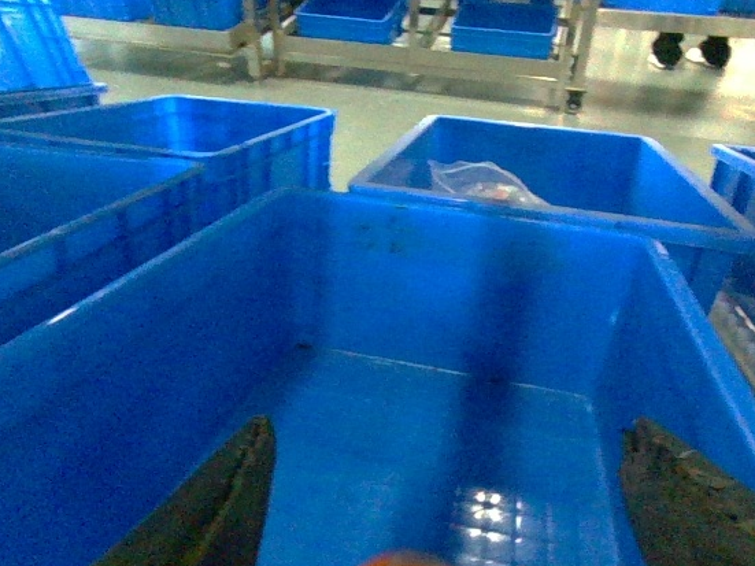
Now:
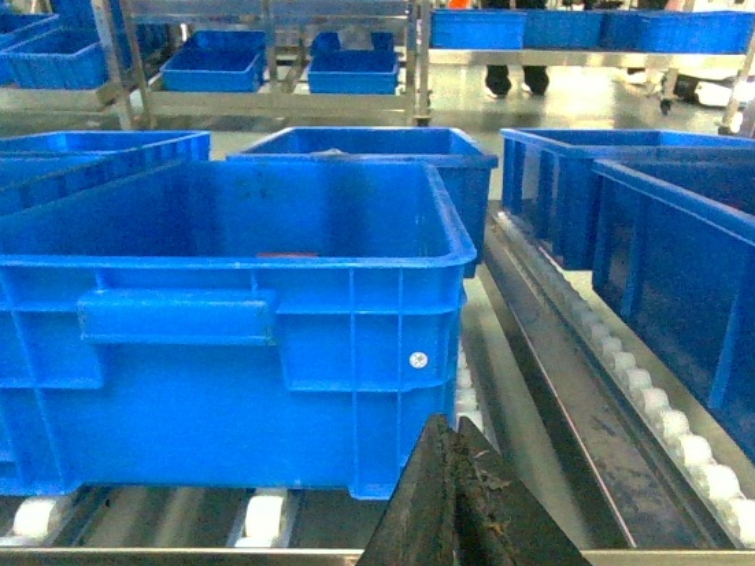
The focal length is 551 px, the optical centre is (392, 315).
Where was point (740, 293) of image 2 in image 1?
out of view
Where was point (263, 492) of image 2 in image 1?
out of view
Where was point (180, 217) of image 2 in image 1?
[278, 268]
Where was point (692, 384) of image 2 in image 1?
out of view
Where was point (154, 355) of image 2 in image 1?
out of view
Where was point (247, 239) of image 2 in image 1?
[363, 301]
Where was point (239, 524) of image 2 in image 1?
out of view
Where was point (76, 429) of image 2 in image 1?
out of view
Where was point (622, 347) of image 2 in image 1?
out of view
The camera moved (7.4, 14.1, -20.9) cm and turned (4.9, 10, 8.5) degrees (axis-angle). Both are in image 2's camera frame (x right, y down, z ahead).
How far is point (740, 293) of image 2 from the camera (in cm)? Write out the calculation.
Match in image 1: out of view, so can't triangulate
Estimated depth ~ 41.0 cm
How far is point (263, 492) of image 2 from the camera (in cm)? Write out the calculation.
Match in image 1: out of view, so can't triangulate
Estimated depth ~ 37.2 cm
